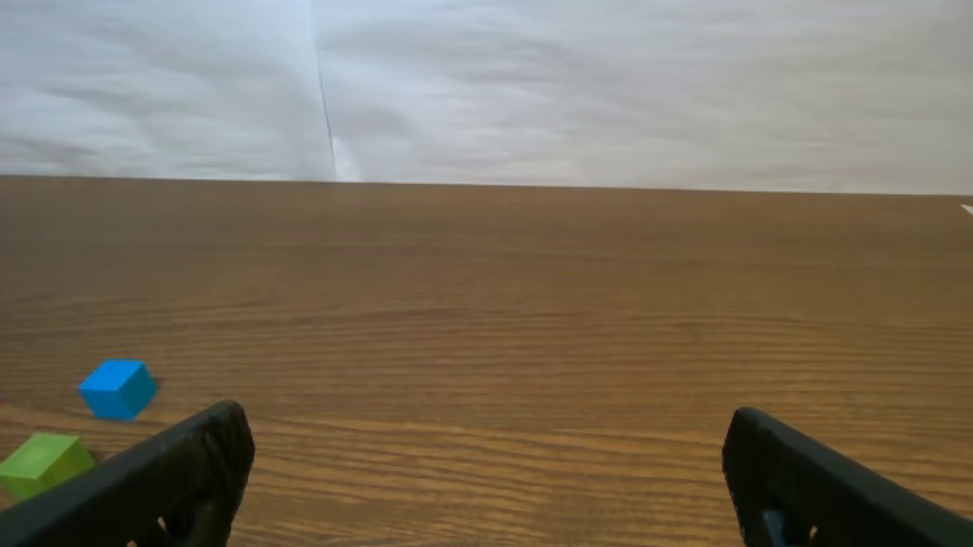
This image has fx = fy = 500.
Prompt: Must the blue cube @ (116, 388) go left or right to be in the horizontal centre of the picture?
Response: right

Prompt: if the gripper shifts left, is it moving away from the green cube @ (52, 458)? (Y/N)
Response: N

